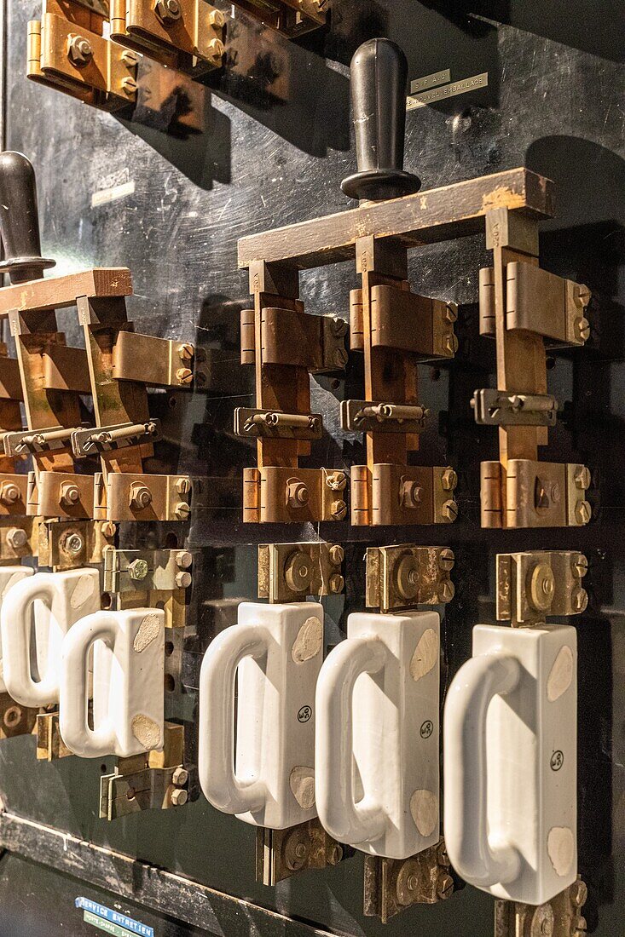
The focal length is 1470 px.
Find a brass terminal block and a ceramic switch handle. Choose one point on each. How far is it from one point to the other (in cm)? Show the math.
Brass terminal block: at (540, 586), depth ≈ 98.0 cm
Ceramic switch handle: at (473, 770), depth ≈ 93.9 cm
Offset in the image plane ≈ 12.5 cm
Depth offset = 98.0 - 93.9 = 4.1 cm
Total distance = √(offset in the image plane² + depth offset²) = √(12.5² + 4.1²) = 13.2 cm
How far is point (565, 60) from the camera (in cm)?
104.1
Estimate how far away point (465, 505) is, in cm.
108.1
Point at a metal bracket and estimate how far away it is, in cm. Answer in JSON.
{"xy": [537, 303], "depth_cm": 97.2}
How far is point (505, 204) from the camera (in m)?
0.977
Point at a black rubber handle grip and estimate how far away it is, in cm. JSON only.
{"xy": [380, 122], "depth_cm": 103.6}
